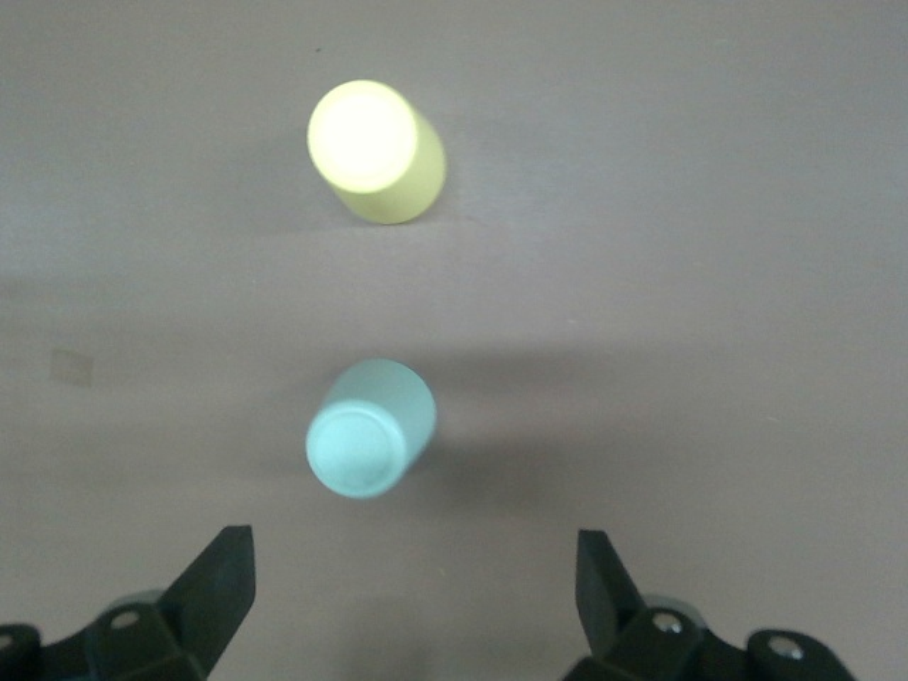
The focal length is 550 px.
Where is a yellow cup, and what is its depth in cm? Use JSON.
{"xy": [376, 149], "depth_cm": 27.8}
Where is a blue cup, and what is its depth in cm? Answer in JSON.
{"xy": [373, 424], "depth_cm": 29.4}
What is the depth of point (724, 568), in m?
0.386
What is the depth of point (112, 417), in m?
0.390
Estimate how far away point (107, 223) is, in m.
0.372
